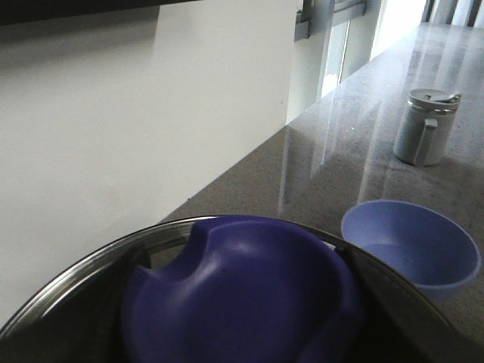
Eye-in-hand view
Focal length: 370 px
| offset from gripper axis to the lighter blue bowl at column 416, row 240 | right by 230 millimetres; down by 188 millimetres |
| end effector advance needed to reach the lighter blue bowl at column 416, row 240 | 321 millimetres |
